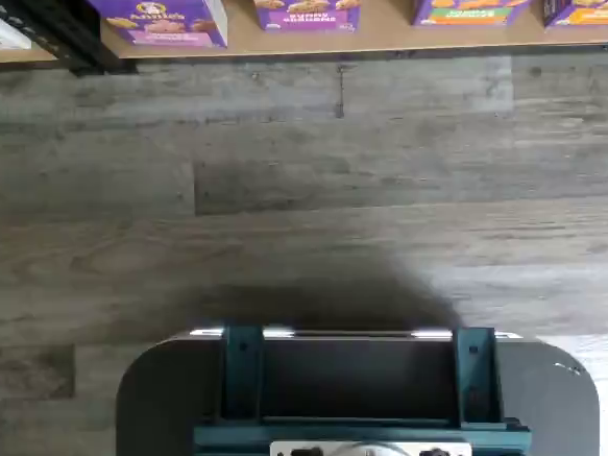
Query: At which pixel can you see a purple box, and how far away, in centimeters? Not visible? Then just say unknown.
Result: <155, 12>, 77.6 cm
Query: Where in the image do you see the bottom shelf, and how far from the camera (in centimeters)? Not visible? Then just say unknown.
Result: <386, 44>, 92.8 cm
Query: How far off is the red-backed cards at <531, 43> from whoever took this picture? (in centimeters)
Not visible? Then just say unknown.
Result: unknown
